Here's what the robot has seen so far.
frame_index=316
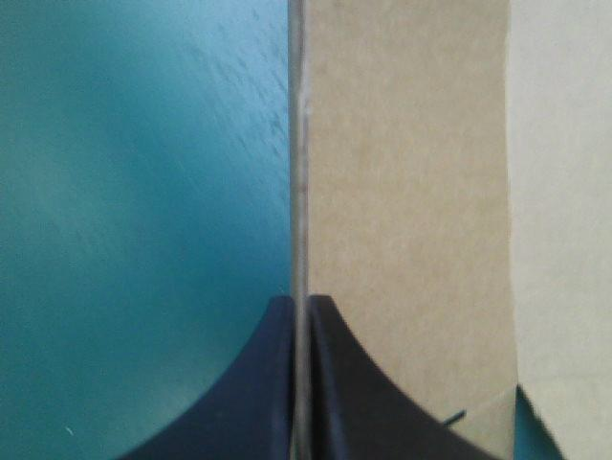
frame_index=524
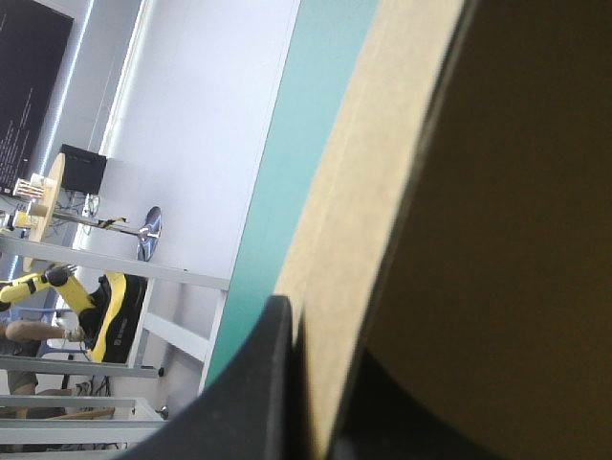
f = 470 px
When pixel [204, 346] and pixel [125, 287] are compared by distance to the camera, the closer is pixel [204, 346].
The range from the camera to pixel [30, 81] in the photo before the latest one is 37 centimeters.
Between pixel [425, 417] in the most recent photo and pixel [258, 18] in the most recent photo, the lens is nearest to pixel [425, 417] in the most recent photo.
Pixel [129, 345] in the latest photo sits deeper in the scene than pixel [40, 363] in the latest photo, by 47 centimeters.
